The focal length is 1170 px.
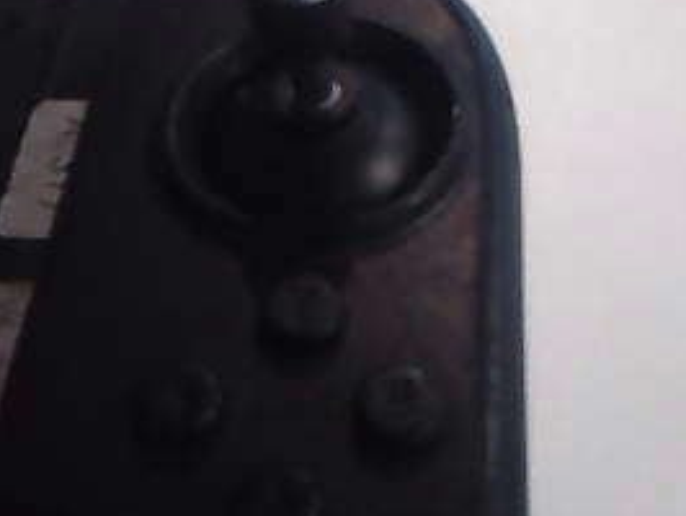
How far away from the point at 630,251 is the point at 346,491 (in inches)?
2.78

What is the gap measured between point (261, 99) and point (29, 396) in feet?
0.111

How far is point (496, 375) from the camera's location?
0.315 ft

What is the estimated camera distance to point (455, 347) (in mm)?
98

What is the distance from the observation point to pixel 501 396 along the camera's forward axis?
0.095 metres

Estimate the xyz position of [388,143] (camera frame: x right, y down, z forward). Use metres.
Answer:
(0.004, -0.011, 0.109)

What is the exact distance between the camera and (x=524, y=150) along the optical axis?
6.22 inches

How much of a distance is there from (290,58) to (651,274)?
0.209 ft

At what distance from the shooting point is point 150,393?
9.6cm

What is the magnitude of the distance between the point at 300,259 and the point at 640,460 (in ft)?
0.177

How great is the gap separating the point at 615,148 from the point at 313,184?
65mm

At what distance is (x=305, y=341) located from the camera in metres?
0.098

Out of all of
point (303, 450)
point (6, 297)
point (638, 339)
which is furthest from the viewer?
point (638, 339)

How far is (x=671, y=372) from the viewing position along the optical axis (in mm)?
140

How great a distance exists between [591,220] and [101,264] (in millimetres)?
70

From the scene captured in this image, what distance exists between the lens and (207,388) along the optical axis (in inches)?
3.79

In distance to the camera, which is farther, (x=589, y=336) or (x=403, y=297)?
(x=589, y=336)

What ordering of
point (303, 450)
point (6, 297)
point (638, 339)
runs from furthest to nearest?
point (638, 339) → point (6, 297) → point (303, 450)

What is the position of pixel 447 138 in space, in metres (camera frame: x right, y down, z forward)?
(0.010, -0.011, 0.110)

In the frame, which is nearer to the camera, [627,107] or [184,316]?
[184,316]

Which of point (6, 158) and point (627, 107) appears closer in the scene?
point (6, 158)

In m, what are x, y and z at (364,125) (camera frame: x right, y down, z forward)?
(0.002, -0.012, 0.109)

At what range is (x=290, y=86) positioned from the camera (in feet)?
0.353
